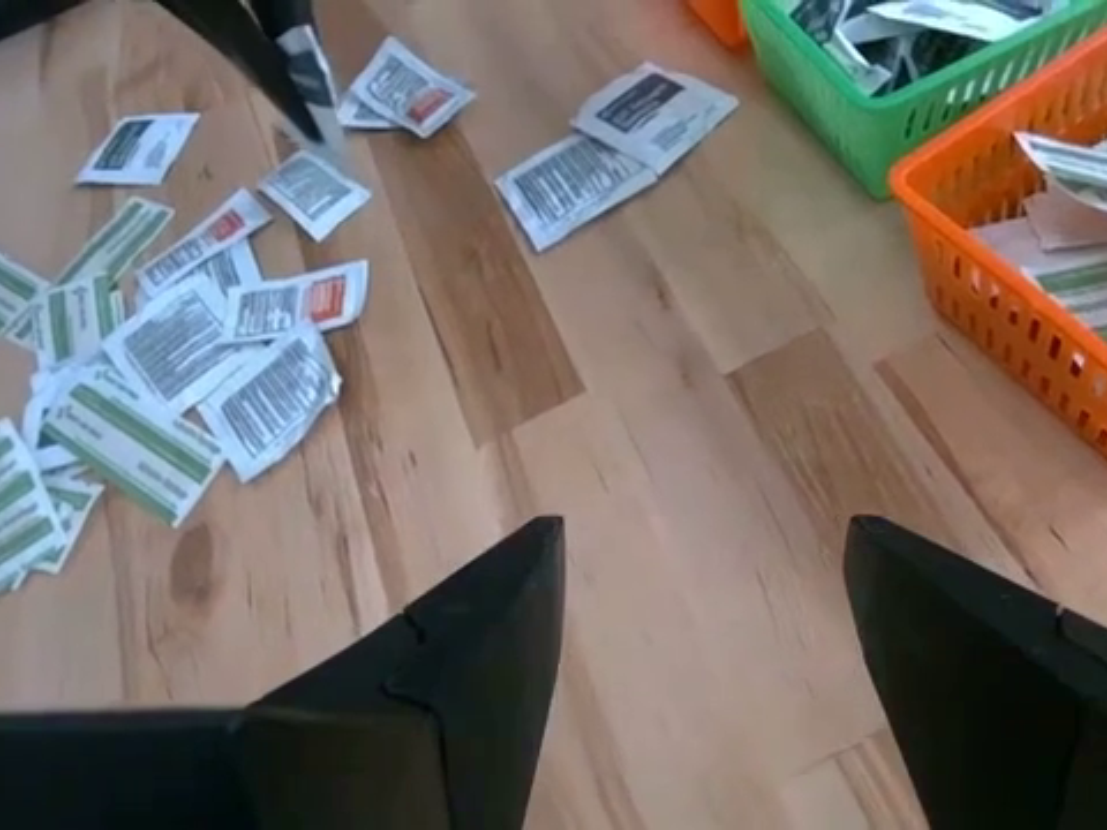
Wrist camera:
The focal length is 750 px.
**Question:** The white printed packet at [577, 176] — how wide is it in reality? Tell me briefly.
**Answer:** 50 millimetres or so.

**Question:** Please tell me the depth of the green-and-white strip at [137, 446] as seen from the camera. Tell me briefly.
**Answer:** Close to 291 millimetres.

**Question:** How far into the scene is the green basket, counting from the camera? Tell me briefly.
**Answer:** About 229 millimetres from the camera.

